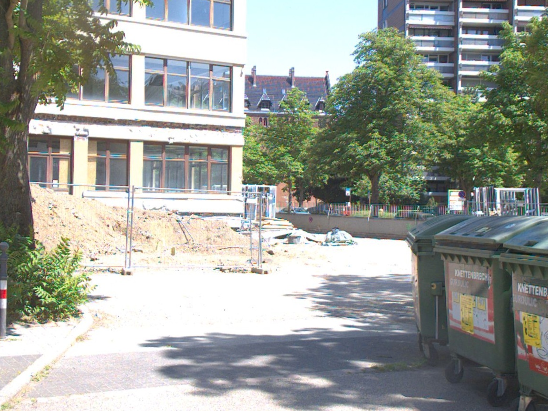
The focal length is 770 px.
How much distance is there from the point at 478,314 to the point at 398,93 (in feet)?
147

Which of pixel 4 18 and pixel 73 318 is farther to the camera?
pixel 4 18

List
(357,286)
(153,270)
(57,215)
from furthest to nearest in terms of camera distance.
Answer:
(57,215) → (153,270) → (357,286)

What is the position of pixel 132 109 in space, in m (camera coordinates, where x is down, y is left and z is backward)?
(-4.63, 7.08, -38.22)

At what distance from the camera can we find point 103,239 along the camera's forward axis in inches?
965

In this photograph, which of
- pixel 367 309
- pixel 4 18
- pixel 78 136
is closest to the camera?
pixel 4 18

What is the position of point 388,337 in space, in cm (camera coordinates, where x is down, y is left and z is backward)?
(146, -133, -908)

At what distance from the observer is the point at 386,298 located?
45.4 ft

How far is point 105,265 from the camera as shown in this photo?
1889 centimetres

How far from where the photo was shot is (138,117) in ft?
126

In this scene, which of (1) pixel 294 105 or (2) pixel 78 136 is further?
(1) pixel 294 105

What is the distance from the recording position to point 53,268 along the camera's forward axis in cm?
978

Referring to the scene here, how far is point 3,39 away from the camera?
33.7 feet

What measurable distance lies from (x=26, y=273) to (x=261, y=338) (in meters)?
3.24

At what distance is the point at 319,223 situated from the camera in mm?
50758

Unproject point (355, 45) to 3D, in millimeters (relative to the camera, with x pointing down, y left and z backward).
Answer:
(-10156, -5378, -51529)

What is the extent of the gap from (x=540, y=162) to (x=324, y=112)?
18.1m

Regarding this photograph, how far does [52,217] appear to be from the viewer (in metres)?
22.9

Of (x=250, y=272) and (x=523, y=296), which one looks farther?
(x=250, y=272)

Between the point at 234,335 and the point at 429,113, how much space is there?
44088 mm

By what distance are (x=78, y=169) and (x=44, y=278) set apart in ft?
91.6

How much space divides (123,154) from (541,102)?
26.6 meters

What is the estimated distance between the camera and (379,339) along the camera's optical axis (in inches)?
349
